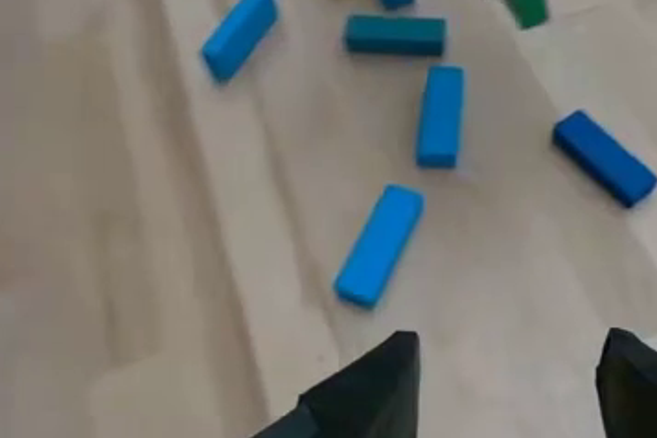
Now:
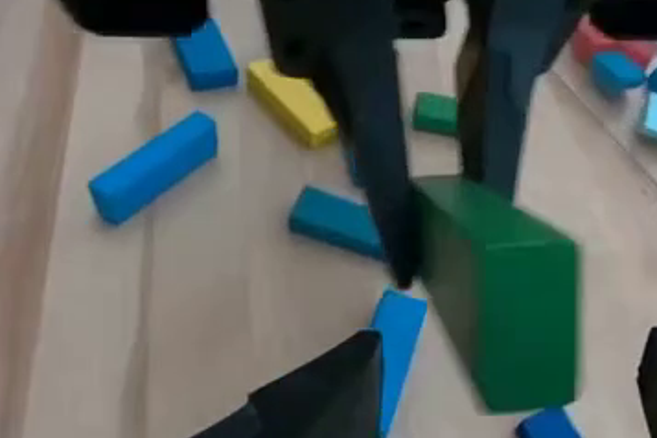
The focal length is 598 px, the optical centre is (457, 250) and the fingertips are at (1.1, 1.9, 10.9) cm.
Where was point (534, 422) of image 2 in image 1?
[564, 128]
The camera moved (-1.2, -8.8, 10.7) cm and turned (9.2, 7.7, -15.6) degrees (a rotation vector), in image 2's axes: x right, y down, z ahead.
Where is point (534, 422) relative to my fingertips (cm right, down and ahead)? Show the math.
In image 1: (564, 128)
Lens distortion: small
Without the rotation = (564, 128) rotated by (-9.2, -7.7, 15.6) degrees = (497, 247)
Disparity in y = 247 - 422 = -175 px
Pixels from centre = 247 - 250 = -3 px
Depth = (focal length · move down - pixels from centre · move ahead) / disparity = (598 · (-8.8) - (-3) · 10.7) / (-175) = (-5262.4 - (-32.1)) / (-175) = -5230.3 / (-175) = 29.9 cm
Right of the camera = (x - centre x) · depth / focal length = (534 - 457) · 29.9 / 598 = 3.8 cm
Down from the camera = (y - centre y) · depth / focal length = (422 - 250) · 29.9 / 598 = 8.6 cm
Offset = (right, down, depth) - fingertips = (3.8, 8.6, 29.9) - (1.1, 1.9, 10.9) = (2.7, 6.7, 19.0) cm
Would closing now pinch that exact spot? no
